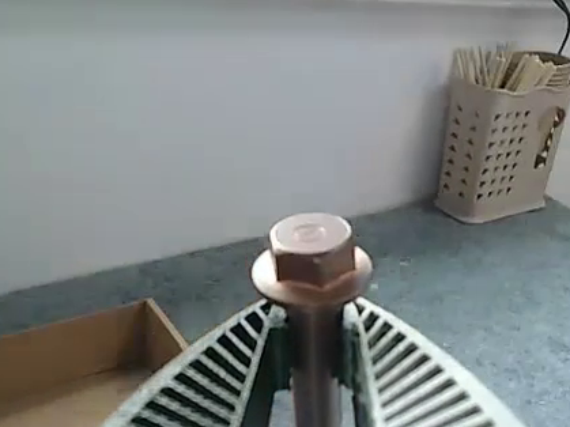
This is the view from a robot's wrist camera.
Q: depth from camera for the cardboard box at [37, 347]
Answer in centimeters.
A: 39.9 cm, roughly.
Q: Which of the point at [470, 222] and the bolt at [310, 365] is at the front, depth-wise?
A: Going with the bolt at [310, 365].
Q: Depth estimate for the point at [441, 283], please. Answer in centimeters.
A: I'd estimate 57.1 cm.
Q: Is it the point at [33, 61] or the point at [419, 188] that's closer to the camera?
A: That's the point at [33, 61].
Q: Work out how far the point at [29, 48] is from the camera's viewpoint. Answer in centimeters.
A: I'd say 45.2 cm.
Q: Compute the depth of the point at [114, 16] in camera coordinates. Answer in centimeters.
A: 47.2 cm or so.
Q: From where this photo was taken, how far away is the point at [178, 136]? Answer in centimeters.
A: 53.9 cm or so.
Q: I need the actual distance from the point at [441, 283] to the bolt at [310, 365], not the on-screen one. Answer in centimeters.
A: It's about 48.0 cm.
